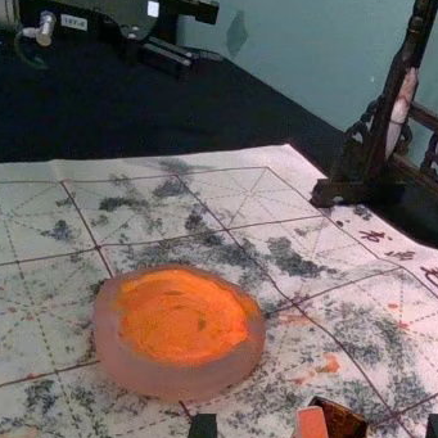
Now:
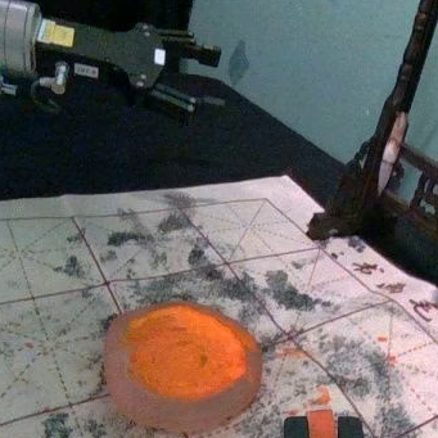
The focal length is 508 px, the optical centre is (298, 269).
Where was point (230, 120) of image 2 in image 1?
[229, 90]
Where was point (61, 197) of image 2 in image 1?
[49, 161]
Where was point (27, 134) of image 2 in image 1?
[15, 100]
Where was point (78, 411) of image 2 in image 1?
[65, 378]
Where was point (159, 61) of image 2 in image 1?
[153, 13]
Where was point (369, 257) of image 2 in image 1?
[376, 225]
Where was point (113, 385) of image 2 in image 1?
[103, 351]
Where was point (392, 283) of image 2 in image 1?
[401, 251]
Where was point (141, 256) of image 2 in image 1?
[135, 221]
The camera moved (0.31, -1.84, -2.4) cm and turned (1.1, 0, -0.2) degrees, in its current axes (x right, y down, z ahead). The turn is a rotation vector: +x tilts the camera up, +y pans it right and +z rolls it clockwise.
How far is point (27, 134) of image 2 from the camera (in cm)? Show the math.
Match in image 1: (15, 100)
Lens distortion: small
Corrected for the turn = (15, 100) rotated by (-1.1, 0, 0.2) degrees = (17, 110)
Parallax in y = 110 - 134 = -24 px
Pixels from centre = 110 - 269 = -159 px
Depth = (focal length × move down - pixels from centre × move ahead) / parallax = (508 × (-1.84) - (-159) × (-2.4)) / (-24) = (-934.72 - 381.6) / (-24) = -1316.32 / (-24) = 54.8 cm
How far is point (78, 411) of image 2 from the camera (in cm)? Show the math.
Match in image 1: (65, 378)
Lens distortion: small
Corrected for the turn = (65, 378) rotated by (-1.1, 0, 0.2) degrees = (64, 387)
Parallax in y = 387 - 411 = -24 px
Pixels from centre = 387 - 269 = 118 px
Depth = (focal length × move down - pixels from centre × move ahead) / parallax = (508 × (-1.84) - 118 × (-2.4)) / (-24) = (-934.72 - (-283.2)) / (-24) = -651.52 / (-24) = 27.1 cm
